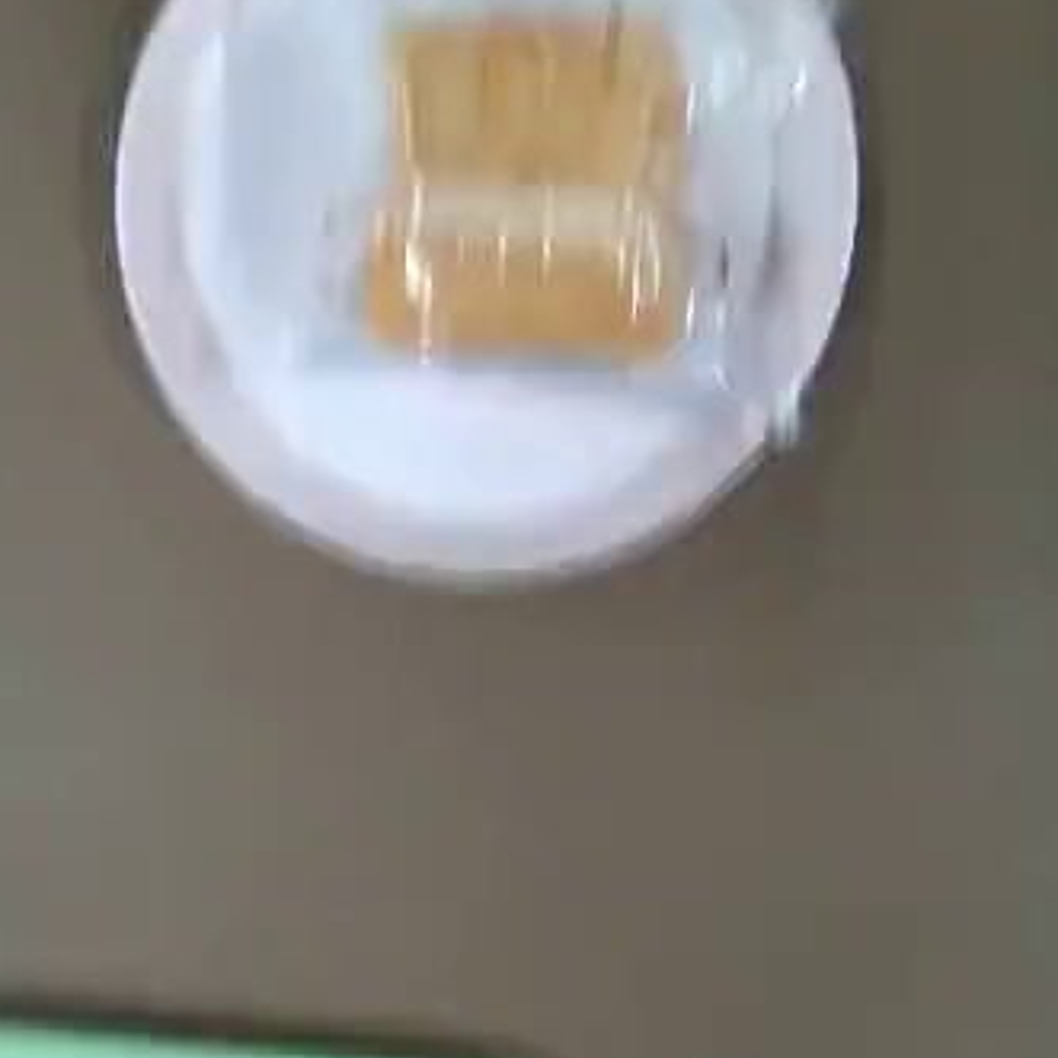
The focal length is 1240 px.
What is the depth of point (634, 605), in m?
0.337
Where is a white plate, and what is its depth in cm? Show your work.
Pixel: (423, 477)
Endpoints: (119, 231), (851, 231)
Size in pixels = 851 - 119 = 732 px
Real size ≈ 18.5 cm
Depth = focal length * real size / size in pixels = 1240 * 18.5 / 732 = 31.3 cm
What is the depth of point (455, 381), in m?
0.328
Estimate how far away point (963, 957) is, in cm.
34.4
